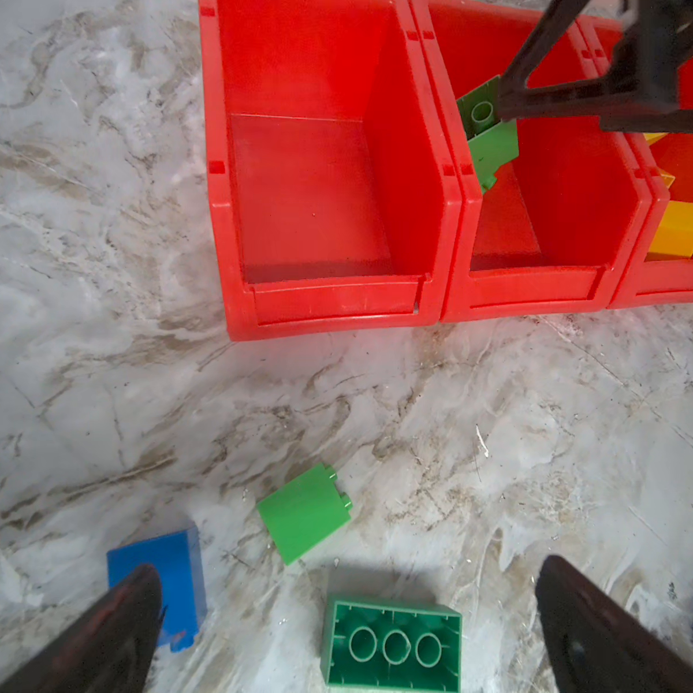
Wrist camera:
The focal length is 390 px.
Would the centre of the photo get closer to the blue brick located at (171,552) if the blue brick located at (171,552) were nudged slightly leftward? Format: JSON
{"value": "no"}
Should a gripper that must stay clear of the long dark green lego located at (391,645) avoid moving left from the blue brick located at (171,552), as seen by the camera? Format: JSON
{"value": "no"}
